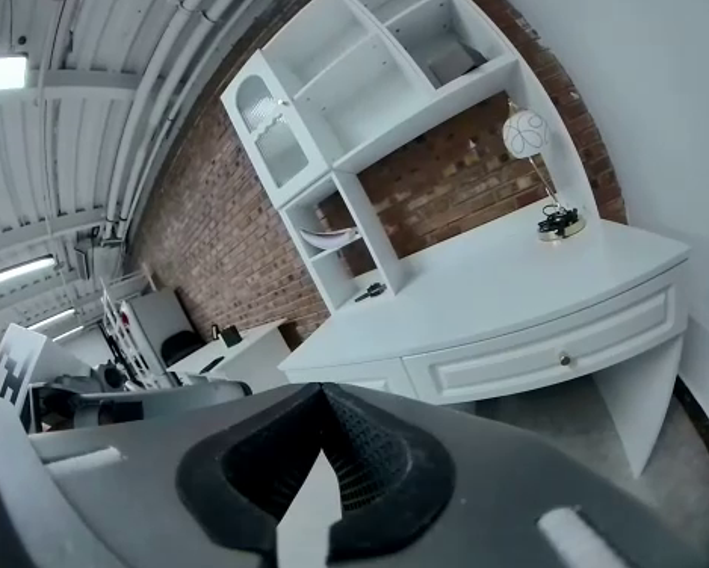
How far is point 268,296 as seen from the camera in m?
1.56

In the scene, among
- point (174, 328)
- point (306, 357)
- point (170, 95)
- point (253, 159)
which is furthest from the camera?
point (174, 328)

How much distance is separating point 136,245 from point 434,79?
384.7 cm

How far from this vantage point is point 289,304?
59.03 inches

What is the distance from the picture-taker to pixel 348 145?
915 millimetres

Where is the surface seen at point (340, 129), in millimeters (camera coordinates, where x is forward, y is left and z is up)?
(898, 45, 693)

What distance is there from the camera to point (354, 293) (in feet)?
3.67

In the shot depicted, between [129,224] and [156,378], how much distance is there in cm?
195.9

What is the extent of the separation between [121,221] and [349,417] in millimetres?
3329

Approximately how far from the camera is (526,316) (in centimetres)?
35.8

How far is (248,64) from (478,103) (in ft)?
3.22

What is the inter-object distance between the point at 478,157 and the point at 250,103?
985 mm

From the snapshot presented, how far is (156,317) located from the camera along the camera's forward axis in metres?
1.87

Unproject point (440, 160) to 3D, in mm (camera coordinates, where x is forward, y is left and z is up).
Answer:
(869, -373, 507)

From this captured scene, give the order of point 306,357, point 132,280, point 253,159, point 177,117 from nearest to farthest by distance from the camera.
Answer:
1. point 306,357
2. point 253,159
3. point 177,117
4. point 132,280

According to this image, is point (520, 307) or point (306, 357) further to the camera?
point (306, 357)

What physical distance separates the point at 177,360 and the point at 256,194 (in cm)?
189.5

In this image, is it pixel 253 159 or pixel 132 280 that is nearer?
pixel 253 159

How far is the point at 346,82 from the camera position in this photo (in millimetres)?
721

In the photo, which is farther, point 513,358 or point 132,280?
point 132,280

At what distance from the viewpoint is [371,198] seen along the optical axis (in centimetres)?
103.7

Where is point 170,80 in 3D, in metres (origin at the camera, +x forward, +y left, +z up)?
(0.881, 1.181, 1.347)

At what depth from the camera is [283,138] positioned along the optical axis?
2.497 feet
